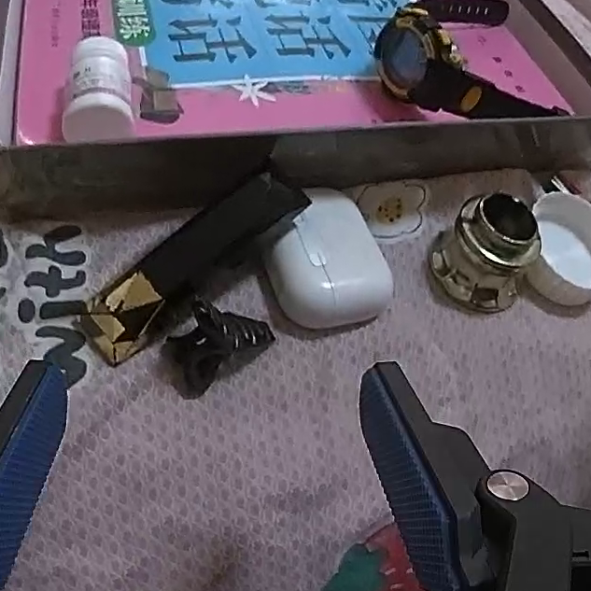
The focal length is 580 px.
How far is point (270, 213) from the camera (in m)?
0.192
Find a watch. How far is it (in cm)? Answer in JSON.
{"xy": [422, 68], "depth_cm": 23.5}
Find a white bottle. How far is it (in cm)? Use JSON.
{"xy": [100, 115], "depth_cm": 20.3}
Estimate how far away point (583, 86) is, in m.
0.269
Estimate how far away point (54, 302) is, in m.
0.188
